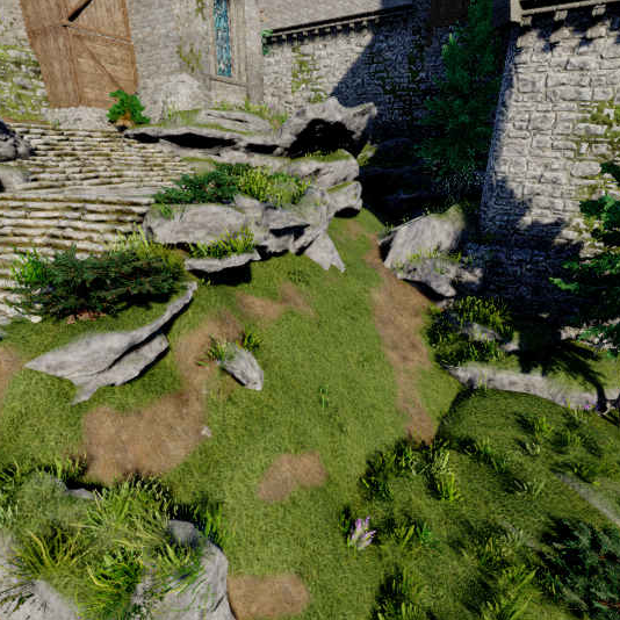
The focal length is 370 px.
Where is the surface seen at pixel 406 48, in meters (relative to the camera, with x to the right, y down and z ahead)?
(6.84, -18.49, 25.98)

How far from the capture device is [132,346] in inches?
272

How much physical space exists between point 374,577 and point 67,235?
10154mm

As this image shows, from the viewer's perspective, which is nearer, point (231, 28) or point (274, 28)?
point (231, 28)

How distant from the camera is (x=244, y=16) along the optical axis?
18757mm

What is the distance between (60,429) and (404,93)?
2962cm

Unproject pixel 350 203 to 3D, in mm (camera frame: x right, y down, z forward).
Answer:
(2080, -5527, 19210)

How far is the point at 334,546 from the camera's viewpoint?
298 inches

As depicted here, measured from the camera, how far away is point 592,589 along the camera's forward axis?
712cm

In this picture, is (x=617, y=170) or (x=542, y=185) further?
(x=542, y=185)

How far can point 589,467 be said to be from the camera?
9397 mm

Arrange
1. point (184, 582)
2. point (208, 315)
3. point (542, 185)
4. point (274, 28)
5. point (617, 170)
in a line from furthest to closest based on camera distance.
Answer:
point (274, 28)
point (542, 185)
point (617, 170)
point (208, 315)
point (184, 582)

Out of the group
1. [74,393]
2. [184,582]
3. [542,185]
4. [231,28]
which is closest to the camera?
[184,582]

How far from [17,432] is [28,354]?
139 cm

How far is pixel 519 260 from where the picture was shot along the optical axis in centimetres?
1460

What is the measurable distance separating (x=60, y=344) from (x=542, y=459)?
1186cm

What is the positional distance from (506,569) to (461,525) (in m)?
1.20

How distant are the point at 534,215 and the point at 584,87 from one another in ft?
14.1

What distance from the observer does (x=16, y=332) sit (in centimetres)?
683

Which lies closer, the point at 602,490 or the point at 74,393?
the point at 74,393

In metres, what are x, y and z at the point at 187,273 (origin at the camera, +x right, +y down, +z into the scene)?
(-3.07, -0.92, 9.29)

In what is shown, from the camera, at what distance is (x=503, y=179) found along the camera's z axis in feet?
47.4

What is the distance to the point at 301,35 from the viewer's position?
1157 inches
